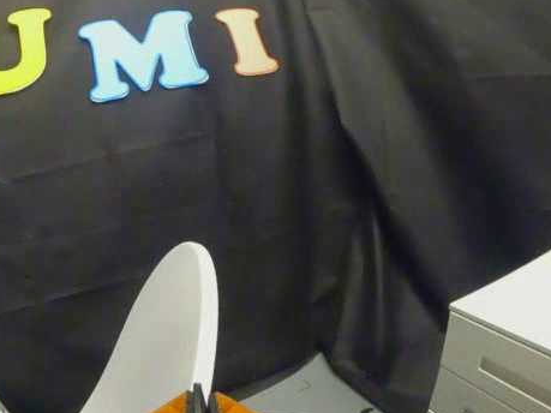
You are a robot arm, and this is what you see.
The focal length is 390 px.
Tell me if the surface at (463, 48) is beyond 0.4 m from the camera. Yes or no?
yes

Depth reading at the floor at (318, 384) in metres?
1.115 m

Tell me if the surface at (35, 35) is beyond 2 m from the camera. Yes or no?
no

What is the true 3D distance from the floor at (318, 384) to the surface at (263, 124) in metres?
0.966 m

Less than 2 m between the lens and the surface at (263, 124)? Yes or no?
yes

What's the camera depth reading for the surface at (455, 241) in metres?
1.067 m

